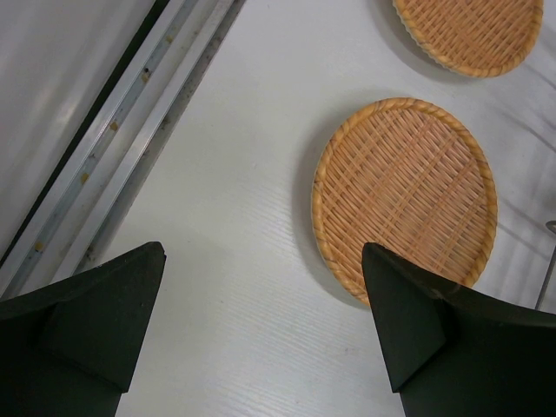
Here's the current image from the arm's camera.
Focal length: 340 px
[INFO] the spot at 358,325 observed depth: 273 millimetres
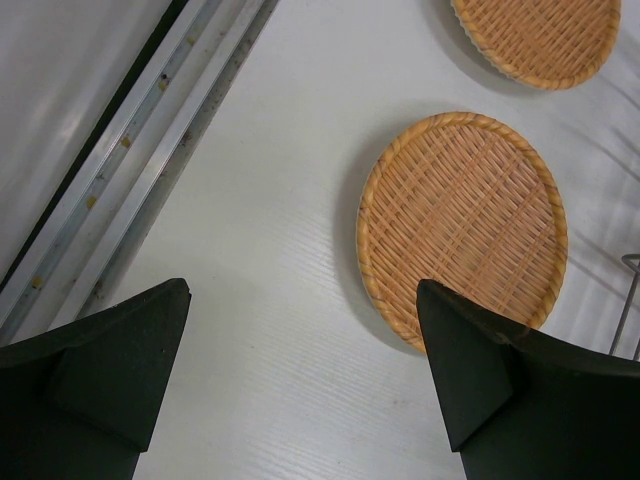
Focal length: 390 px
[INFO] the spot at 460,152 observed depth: 277 millimetres
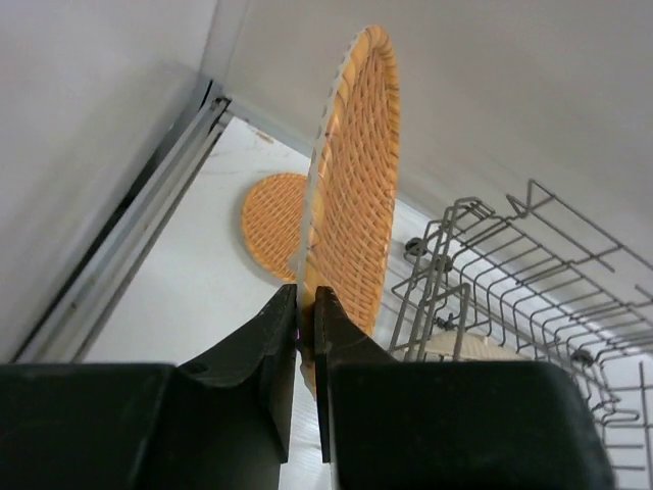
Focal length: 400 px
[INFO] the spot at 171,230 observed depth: 500 millimetres
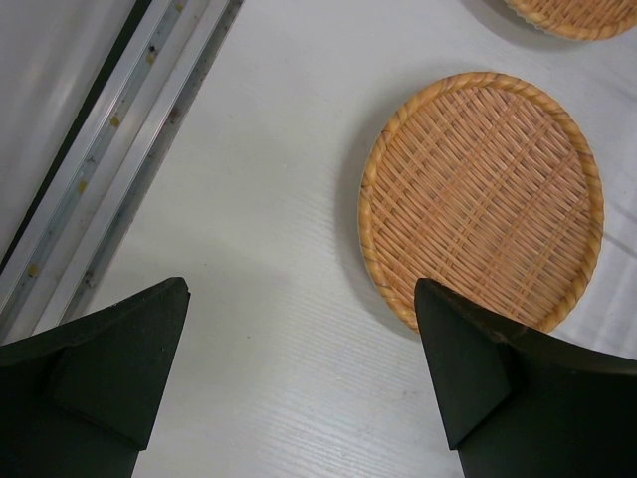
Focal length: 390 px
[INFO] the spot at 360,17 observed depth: 240 millimetres
